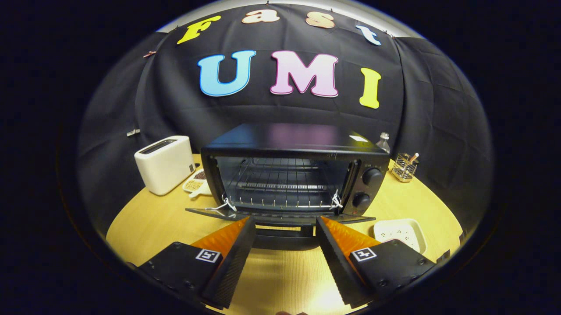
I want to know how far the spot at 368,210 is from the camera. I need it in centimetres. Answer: 31.4 cm
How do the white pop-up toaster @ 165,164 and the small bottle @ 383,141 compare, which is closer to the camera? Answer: the white pop-up toaster
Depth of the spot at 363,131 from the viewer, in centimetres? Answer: 75.6 cm
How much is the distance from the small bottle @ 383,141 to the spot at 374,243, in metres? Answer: 0.441 m
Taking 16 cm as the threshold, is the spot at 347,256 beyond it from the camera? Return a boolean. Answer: false
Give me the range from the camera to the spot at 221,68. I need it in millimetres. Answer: 518 mm
